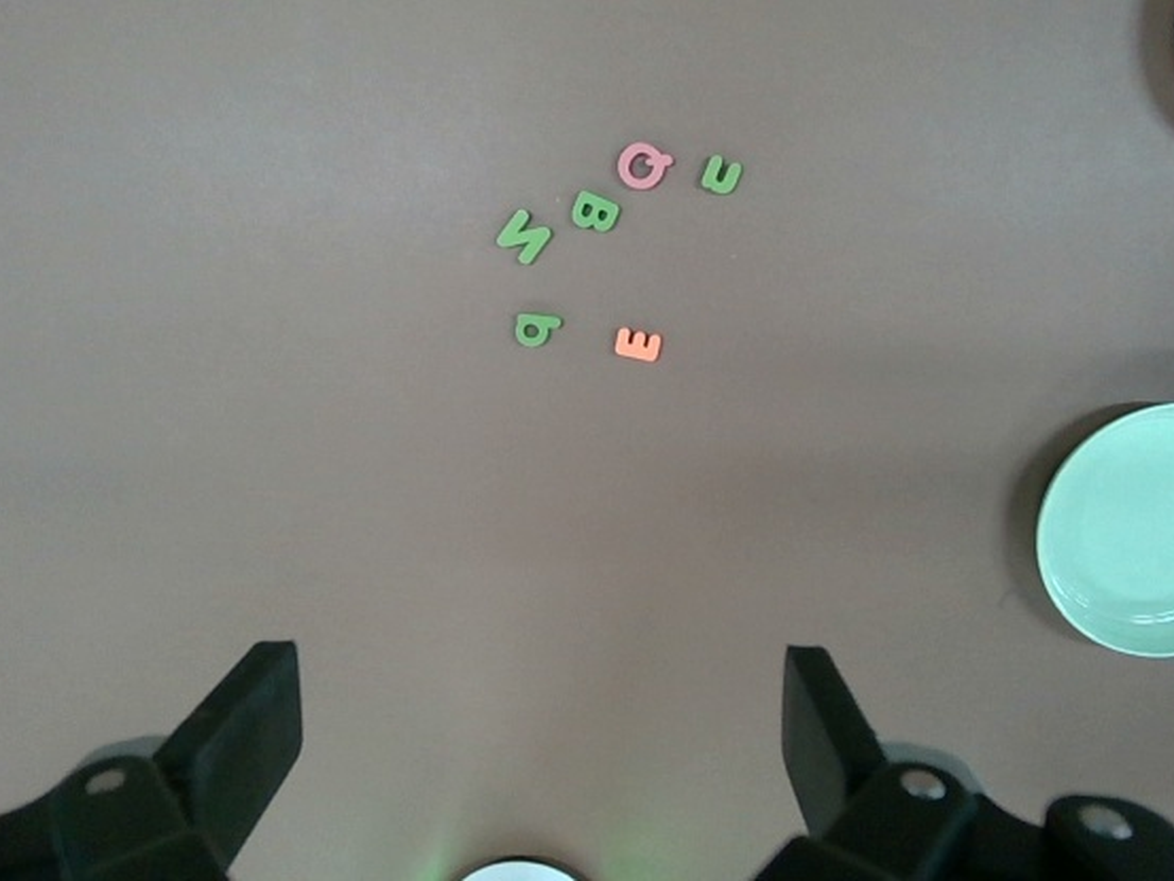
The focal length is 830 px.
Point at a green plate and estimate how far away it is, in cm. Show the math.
Position in the image: (1153, 508)
Opposite edges: (1151, 408), (1151, 654)
Size in pixels = 654 - 408 = 246 px
Physical size ≈ 19.3 cm
Depth = focal length × physical size / size in pixels = 830 × 19.3 / 246 = 65.1 cm
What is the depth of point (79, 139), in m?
0.612
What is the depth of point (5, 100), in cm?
60.9
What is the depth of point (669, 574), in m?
0.654
